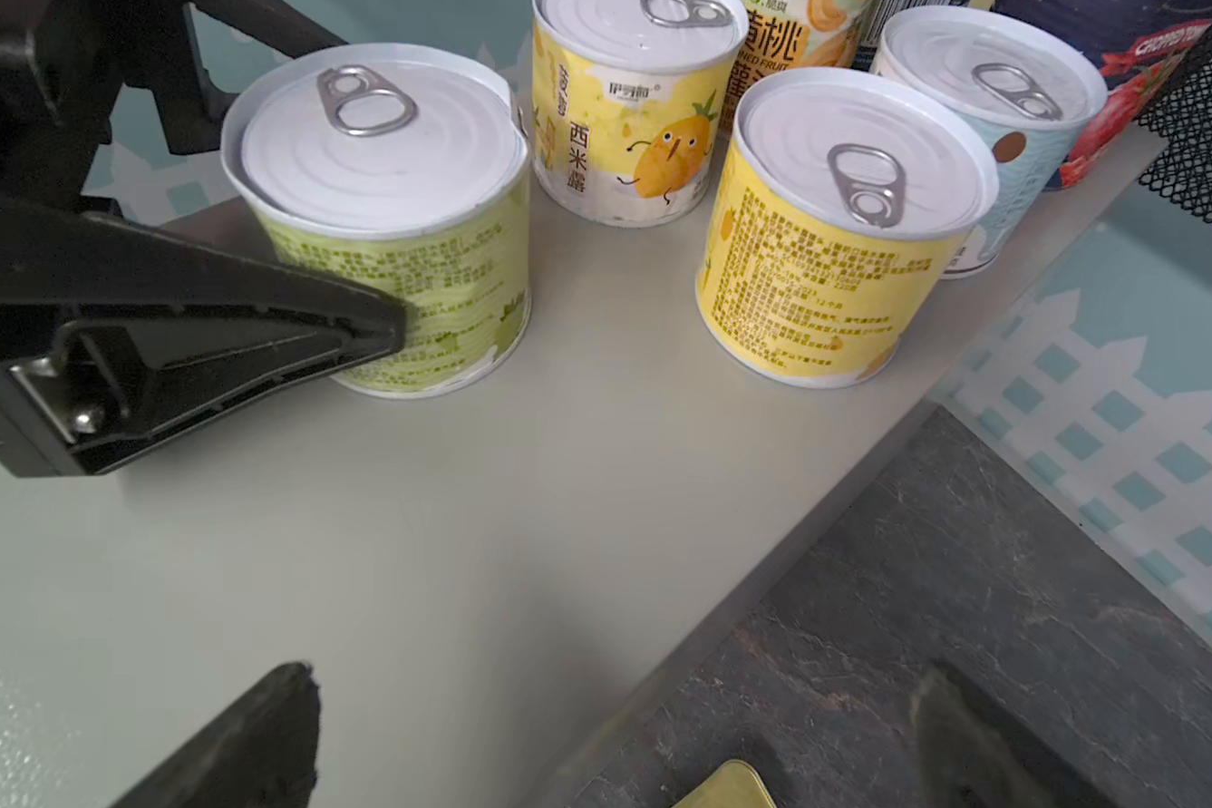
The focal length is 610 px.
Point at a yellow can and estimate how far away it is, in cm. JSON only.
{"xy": [861, 180], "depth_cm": 16.7}
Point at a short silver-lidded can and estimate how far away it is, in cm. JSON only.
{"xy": [1019, 84], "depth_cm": 20.7}
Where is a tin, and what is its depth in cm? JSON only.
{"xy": [372, 145], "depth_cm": 15.5}
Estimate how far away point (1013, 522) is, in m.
0.58
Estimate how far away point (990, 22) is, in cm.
23.0
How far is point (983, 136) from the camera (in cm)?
19.5
